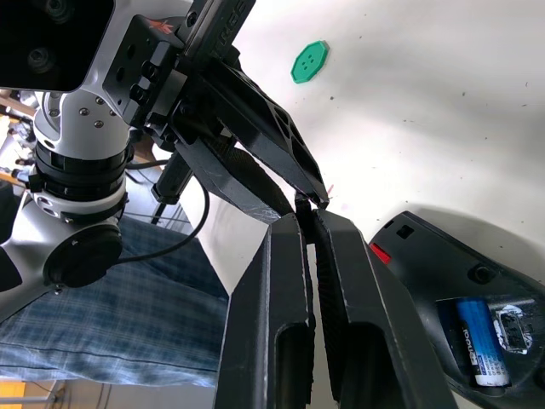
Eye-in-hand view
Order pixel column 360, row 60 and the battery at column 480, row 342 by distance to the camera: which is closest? the battery at column 480, row 342
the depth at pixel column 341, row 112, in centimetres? 28.3cm
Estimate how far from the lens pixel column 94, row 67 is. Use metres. 0.134m
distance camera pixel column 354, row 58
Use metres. 0.295m
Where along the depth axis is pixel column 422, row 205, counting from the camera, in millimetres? 202mm
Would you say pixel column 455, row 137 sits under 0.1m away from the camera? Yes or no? no
